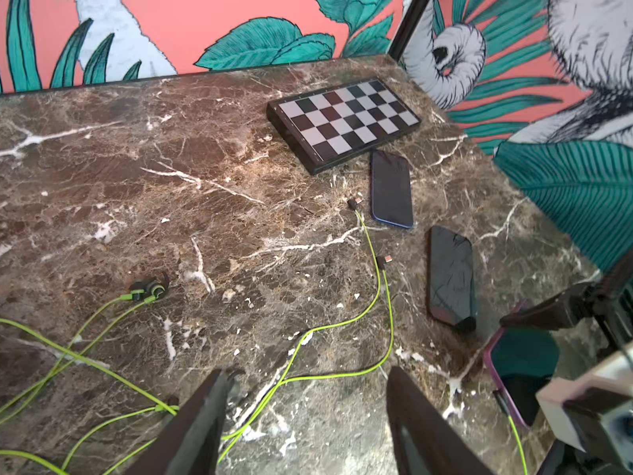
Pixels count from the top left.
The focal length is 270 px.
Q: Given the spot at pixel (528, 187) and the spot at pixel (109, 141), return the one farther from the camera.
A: the spot at pixel (528, 187)
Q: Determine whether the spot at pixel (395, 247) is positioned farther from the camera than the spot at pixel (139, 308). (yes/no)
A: yes
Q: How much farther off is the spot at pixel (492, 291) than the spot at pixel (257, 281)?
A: roughly 10 cm
